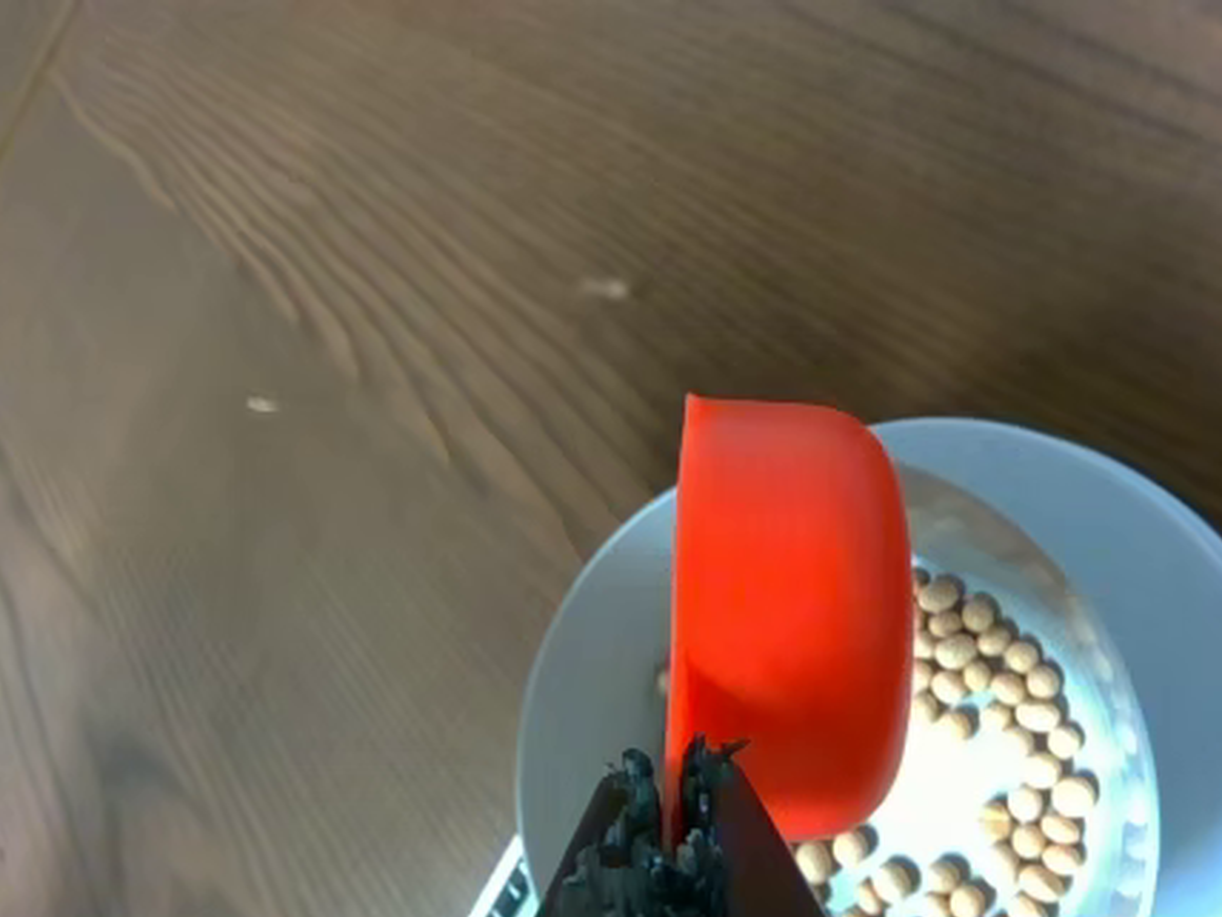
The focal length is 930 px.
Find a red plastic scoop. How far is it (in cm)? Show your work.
Location: (789, 552)
Edge pixels: (675, 615), (908, 626)
Size in the image = sqrt((908 - 675)^2 + (626 - 615)^2) = 233 px
Actual size ≈ 3.0 cm
Depth = focal length * actual size / size in the image = 930 * 3.0 / 233 = 12.0 cm
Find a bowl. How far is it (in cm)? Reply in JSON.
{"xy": [592, 715], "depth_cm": 20.5}
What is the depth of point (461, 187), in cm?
38.2
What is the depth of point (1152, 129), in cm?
23.7
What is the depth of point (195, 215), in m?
0.50
